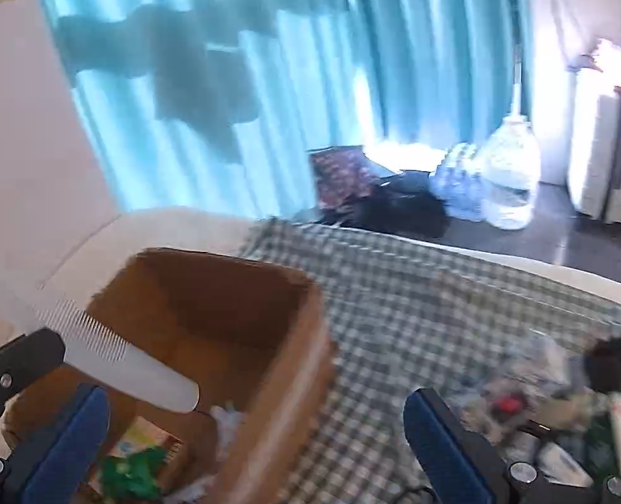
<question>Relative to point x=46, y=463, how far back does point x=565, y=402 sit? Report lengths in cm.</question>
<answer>22.4 centimeters.</answer>
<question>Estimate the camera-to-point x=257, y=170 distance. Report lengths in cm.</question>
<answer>126.5 centimeters.</answer>
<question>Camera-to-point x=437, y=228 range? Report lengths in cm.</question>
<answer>161.0 centimeters.</answer>
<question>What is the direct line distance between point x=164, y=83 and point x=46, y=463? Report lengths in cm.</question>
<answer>98.9 centimeters.</answer>
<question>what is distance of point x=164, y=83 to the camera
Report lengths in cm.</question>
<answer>87.2 centimeters.</answer>
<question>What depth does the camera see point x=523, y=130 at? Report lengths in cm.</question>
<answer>135.5 centimeters.</answer>
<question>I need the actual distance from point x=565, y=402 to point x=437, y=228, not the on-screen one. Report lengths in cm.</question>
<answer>137.9 centimeters.</answer>
